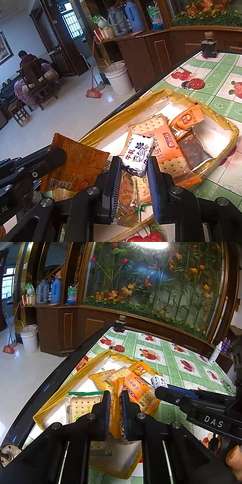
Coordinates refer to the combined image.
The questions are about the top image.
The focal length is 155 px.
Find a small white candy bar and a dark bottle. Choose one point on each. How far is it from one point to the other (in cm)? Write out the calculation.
Small white candy bar: at (137, 155), depth: about 12.0 cm
Dark bottle: at (209, 46), depth: about 45.3 cm
Offset in the image plane: about 39.4 cm
Depth offset = 45.3 - 12.0 = 33.3 cm
Straight-line distance = sqrt(offset in the image plane^2 + depth offset^2) = sqrt(39.4^2 + 33.3^2) = 51.6 cm
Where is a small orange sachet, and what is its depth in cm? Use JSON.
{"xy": [187, 119], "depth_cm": 21.7}
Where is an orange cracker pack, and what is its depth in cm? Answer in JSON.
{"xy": [166, 146], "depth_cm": 19.5}
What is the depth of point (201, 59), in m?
0.487
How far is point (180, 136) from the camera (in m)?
0.227
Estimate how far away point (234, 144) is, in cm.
19.8
